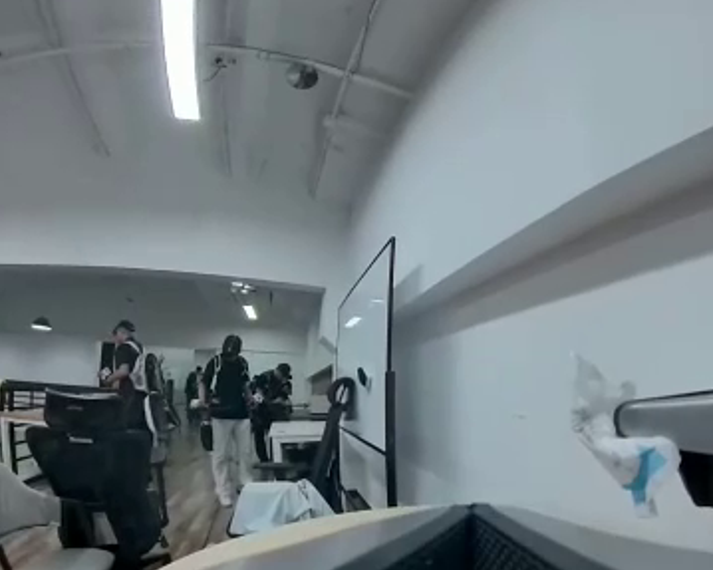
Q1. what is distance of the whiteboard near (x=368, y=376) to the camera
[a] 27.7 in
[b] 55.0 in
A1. b

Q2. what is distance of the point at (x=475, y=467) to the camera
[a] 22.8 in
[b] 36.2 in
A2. b

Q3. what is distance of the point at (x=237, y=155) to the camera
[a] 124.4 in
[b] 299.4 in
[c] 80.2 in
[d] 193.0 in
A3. a

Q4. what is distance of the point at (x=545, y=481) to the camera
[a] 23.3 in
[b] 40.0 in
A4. a

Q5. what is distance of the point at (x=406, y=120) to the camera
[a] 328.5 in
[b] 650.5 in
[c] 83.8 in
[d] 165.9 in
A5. c

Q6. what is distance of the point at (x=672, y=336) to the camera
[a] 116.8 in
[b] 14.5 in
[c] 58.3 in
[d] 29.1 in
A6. b

